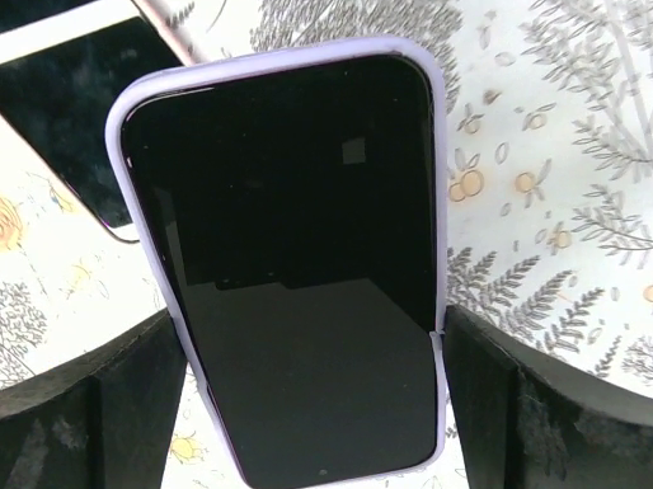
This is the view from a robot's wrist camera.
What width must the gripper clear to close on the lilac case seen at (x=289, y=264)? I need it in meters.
0.073 m, roughly.

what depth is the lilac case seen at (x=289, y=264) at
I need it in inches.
The camera is 4.9 in from the lilac case seen at (x=289, y=264).

